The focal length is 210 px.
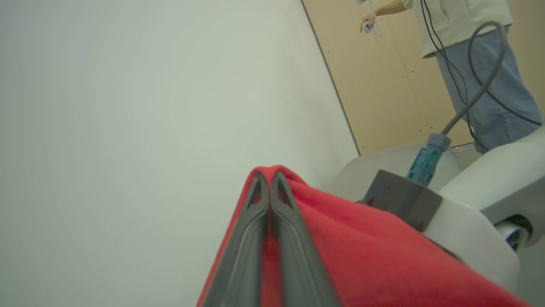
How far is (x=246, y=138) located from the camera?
100.6 centimetres

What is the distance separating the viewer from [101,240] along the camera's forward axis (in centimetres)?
58.8

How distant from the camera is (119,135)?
2.190 ft

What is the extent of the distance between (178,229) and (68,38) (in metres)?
0.722

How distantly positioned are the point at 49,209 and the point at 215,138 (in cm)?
56.6

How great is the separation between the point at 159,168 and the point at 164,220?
18.5 cm

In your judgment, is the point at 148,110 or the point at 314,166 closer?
the point at 148,110

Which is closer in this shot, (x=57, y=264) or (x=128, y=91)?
(x=57, y=264)

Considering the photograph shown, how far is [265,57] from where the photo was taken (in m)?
1.188

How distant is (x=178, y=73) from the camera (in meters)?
0.838

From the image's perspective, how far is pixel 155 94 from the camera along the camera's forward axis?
76.7 centimetres

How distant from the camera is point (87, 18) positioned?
2.168 ft

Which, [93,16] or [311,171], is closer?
[93,16]

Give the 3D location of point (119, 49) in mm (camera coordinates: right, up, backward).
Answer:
(-548, 406, -712)

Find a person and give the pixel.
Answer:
[477, 64]

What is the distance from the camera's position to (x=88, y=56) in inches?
25.43

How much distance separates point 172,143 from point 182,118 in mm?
113

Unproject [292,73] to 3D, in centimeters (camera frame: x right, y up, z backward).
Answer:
(12.6, 57.2, -132.3)
